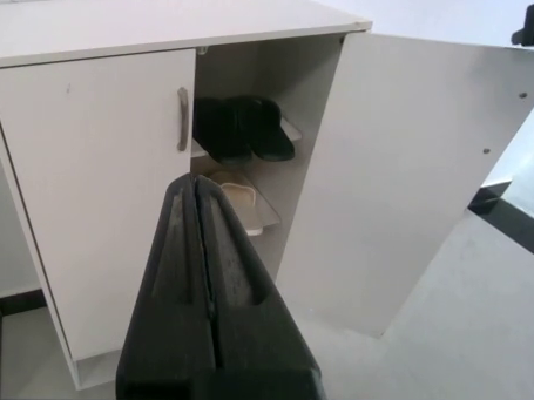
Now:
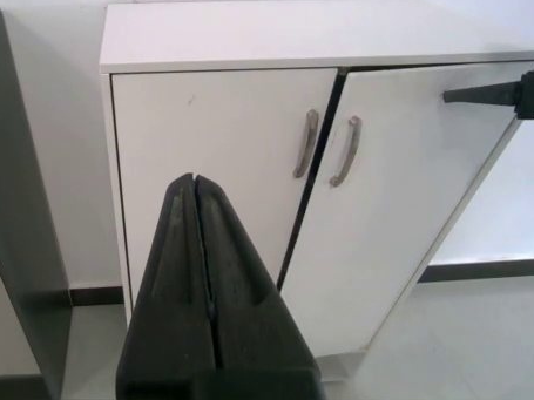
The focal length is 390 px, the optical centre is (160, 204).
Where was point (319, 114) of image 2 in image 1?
[188, 90]
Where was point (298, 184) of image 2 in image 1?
[184, 157]
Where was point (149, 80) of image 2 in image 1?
[22, 72]
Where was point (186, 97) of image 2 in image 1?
[61, 86]
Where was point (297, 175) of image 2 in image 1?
[180, 148]
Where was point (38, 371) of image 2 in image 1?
out of view
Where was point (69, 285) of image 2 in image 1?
out of view
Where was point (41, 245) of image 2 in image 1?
out of view
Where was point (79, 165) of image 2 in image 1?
out of view
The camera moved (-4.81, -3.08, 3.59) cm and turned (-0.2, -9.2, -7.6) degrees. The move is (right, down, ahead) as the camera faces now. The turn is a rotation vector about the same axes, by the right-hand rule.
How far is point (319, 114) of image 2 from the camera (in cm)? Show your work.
Same point in image 1: (188, 90)
Lens distortion: small
Corrected for the turn = (188, 90) rotated by (0.2, 9.2, 7.6) degrees = (268, 94)
Parallax in x = 268 - 319 = -51 px
Pixels from centre = 268 - 160 = 108 px
Depth = (focal length · move right - pixels from centre · move ahead) / parallax = (390 · (-4.81) - 108 · 3.59) / (-51) = (-1875.9 - 387.72) / (-51) = -2263.62 / (-51) = 44.4 cm
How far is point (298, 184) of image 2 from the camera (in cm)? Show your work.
Same point in image 1: (184, 157)
Lens distortion: small
Corrected for the turn = (184, 157) rotated by (0.2, 9.2, 7.6) degrees = (254, 162)
Parallax in x = 254 - 298 = -44 px
Pixels from centre = 254 - 160 = 94 px
Depth = (focal length · move right - pixels from centre · move ahead) / parallax = (390 · (-4.81) - 94 · 3.59) / (-44) = (-1875.9 - 337.46) / (-44) = -2213.36 / (-44) = 50.3 cm
